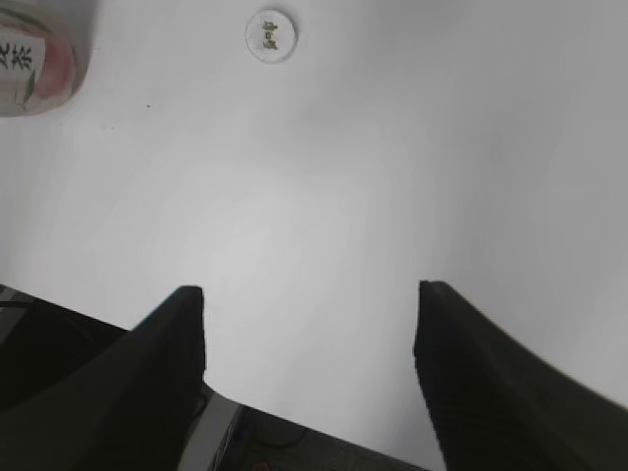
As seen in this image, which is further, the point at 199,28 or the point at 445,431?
the point at 199,28

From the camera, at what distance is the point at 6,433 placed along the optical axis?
63mm

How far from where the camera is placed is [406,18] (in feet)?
0.90

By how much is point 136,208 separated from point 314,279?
125 millimetres

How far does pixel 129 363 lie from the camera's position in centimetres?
8.2

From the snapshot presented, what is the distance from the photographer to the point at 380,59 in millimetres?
281

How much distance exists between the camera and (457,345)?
3.62 inches

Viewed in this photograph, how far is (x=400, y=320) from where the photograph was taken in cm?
32.8

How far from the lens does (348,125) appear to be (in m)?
0.29

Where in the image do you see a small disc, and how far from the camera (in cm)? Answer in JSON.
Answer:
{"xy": [271, 35], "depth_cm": 27.9}

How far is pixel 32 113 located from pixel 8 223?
9.4 centimetres

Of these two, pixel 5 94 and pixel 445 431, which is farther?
pixel 5 94

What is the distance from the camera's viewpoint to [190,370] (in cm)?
10.7

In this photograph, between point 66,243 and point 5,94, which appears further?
point 66,243

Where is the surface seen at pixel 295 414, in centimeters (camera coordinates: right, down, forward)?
(-1.5, 14.4, 35.3)

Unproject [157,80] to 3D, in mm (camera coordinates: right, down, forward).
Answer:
(-96, -82, 291)

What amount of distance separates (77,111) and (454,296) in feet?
0.90

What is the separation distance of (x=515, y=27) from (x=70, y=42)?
25.1 cm
